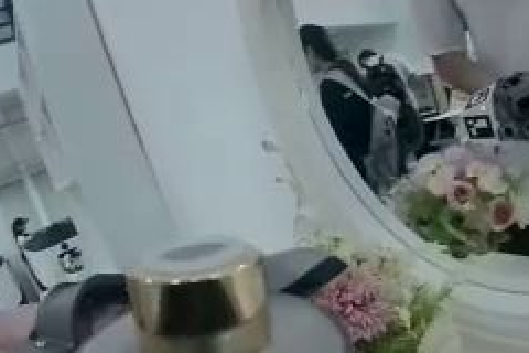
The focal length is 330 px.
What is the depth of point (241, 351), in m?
0.064
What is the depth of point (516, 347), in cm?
26.8
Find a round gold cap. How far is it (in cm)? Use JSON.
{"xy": [195, 298], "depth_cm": 6.0}
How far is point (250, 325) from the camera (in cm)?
6.5
